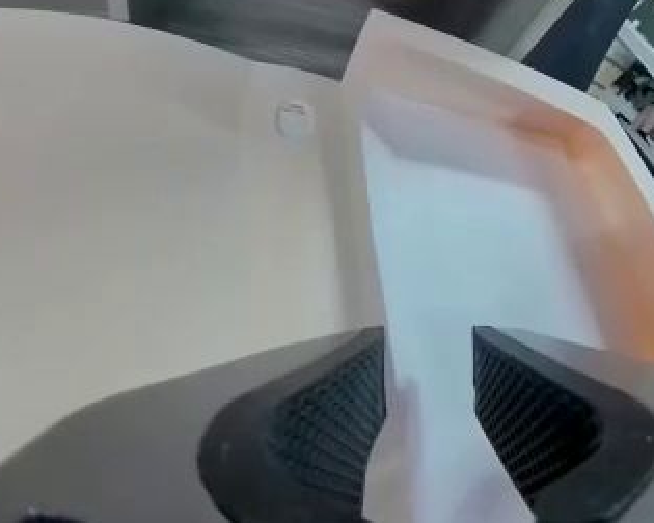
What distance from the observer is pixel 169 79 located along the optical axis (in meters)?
0.145

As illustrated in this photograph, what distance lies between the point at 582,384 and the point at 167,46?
22.6cm

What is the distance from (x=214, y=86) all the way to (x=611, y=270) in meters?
0.286

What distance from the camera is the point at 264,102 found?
0.523 ft

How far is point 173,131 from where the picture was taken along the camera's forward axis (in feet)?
0.463

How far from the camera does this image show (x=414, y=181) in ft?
0.563

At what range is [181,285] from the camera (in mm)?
128

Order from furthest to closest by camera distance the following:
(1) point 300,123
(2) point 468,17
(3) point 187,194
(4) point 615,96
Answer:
(4) point 615,96 → (2) point 468,17 → (1) point 300,123 → (3) point 187,194

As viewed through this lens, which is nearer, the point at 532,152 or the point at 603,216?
the point at 603,216

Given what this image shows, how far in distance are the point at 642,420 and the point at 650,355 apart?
0.638ft

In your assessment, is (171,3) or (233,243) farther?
(171,3)

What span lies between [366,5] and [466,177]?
195 millimetres

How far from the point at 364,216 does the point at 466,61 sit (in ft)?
0.352

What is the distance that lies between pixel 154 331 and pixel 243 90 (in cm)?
12.2

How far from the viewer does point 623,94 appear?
5.561 ft

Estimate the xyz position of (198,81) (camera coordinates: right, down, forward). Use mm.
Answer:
(-73, -88, 151)

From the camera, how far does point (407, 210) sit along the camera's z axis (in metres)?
0.165

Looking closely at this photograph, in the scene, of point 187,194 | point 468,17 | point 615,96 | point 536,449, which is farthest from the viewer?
point 615,96

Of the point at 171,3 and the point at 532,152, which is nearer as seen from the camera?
the point at 171,3

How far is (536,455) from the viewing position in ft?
0.237

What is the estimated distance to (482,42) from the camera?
7.34 inches

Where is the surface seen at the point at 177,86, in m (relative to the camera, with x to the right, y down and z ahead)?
(-0.082, -0.083, 0.146)

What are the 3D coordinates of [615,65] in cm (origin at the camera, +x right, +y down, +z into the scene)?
(210.6, -140.1, 135.8)
